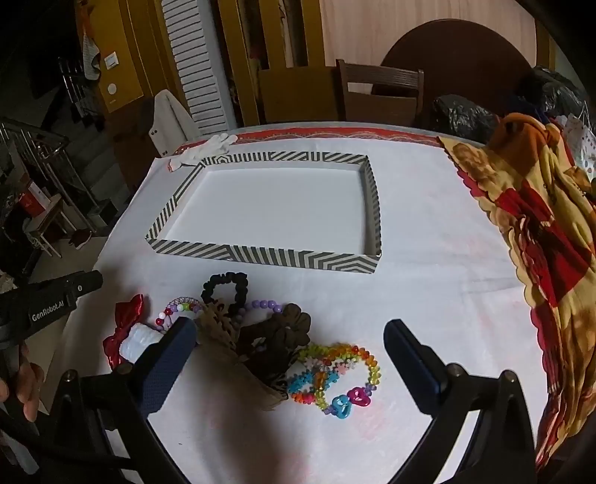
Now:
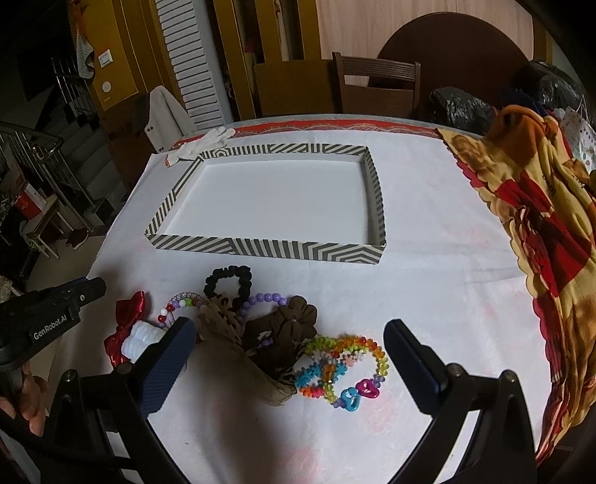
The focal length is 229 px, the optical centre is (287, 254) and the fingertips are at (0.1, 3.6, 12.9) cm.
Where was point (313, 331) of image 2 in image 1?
[306, 339]
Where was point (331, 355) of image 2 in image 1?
[323, 363]
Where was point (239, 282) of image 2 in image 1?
[235, 289]
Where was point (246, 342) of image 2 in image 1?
[240, 347]
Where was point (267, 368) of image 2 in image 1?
[260, 373]
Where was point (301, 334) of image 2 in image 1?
[294, 341]
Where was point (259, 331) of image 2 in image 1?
[253, 337]
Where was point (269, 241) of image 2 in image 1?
[266, 249]
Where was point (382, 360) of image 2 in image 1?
[374, 369]
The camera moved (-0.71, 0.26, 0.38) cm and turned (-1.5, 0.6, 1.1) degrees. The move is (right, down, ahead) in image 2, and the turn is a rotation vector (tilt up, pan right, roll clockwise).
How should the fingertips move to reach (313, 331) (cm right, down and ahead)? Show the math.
In image 1: (306, 339)
Lens distortion: small
Corrected for the turn = (306, 339) rotated by (1.5, -0.6, -1.1) degrees = (305, 332)
Shift in x = 305 − 313 = -8 px, too small to triangulate
Estimated depth ≈ 21.1 cm
Right of the camera ≈ 2.5 cm
Down from the camera ≈ 7.4 cm
Offset = (right, down, depth) − fingertips = (2.5, 7.4, 21.1) − (0.1, 3.6, 12.9) = (2.4, 3.8, 8.2) cm
Between the fingers? no
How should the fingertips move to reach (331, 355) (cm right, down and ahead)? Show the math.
In image 1: (323, 363)
Lens distortion: small
Corrected for the turn = (323, 363) rotated by (1.5, -0.6, -1.1) degrees = (322, 355)
Shift in x = 322 − 331 = -9 px, too small to triangulate
Estimated depth ≈ 19.9 cm
Right of the camera ≈ 4.1 cm
Down from the camera ≈ 9.6 cm
Offset = (right, down, depth) − fingertips = (4.1, 9.6, 19.9) − (0.1, 3.6, 12.9) = (4.0, 6.0, 7.0) cm
Between the fingers? no
